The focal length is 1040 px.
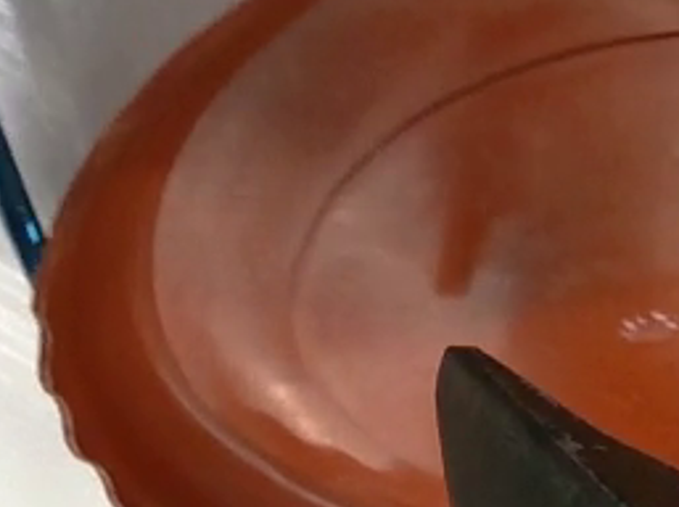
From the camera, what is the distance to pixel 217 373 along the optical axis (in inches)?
6.66

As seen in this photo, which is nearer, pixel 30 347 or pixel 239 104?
pixel 239 104

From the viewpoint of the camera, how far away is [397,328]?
0.522 ft

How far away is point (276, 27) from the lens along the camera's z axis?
12.1cm

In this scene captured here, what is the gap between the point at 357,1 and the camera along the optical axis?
0.117 m

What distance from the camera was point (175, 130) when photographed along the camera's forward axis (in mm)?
133

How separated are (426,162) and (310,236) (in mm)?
21

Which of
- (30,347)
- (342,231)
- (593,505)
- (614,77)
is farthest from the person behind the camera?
(30,347)

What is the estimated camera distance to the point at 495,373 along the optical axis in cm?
13.3

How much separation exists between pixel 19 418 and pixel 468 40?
0.380ft

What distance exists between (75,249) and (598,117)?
0.234 ft

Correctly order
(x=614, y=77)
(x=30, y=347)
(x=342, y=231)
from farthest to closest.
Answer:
(x=30, y=347)
(x=342, y=231)
(x=614, y=77)

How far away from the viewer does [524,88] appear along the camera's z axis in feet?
0.410

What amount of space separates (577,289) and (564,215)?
0.048 feet

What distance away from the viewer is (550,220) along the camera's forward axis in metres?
0.141

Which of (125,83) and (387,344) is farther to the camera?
(387,344)

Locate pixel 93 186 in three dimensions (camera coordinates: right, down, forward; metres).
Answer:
(-0.033, -0.009, 0.137)

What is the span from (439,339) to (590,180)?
3.8 cm

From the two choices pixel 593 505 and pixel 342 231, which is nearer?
pixel 593 505

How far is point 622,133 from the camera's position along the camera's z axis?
12.9 cm

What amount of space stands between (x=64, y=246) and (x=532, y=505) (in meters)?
0.072

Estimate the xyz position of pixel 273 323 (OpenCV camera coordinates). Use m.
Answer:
(-0.010, 0.011, 0.161)

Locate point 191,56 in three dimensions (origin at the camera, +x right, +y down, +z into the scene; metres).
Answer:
(-0.018, -0.024, 0.125)
